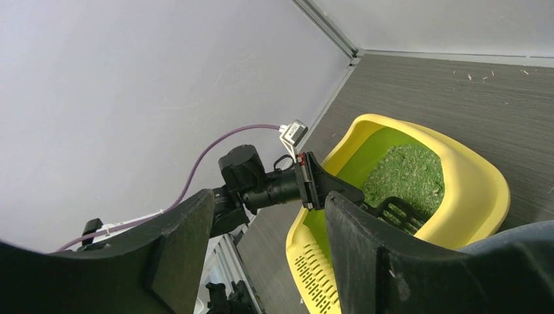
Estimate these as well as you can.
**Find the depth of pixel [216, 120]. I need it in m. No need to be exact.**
roughly 0.81 m

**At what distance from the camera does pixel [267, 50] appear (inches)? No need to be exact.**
roughly 31 in

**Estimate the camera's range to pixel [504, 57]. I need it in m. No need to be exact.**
roughly 0.50 m

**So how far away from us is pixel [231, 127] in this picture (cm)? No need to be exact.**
roughly 84 cm

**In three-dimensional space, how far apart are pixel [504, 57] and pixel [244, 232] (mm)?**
roughly 769 mm

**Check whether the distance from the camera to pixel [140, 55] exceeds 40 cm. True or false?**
true

